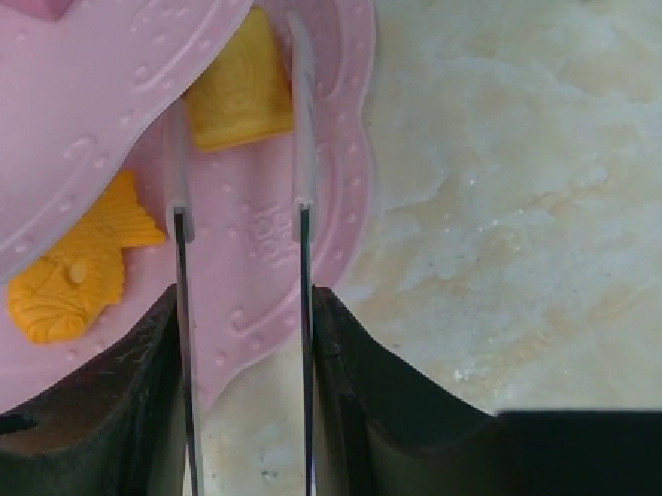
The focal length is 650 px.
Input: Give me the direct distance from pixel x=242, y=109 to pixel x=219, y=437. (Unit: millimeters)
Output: 111 millimeters.
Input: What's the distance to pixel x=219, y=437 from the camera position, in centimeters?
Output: 21.2 centimeters.
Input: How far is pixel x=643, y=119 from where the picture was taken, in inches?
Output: 9.4 inches.
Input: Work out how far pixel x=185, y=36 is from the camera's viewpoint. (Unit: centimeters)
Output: 11.7 centimeters.
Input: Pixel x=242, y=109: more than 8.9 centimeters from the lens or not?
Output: Yes.
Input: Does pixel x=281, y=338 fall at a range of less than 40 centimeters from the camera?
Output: Yes.
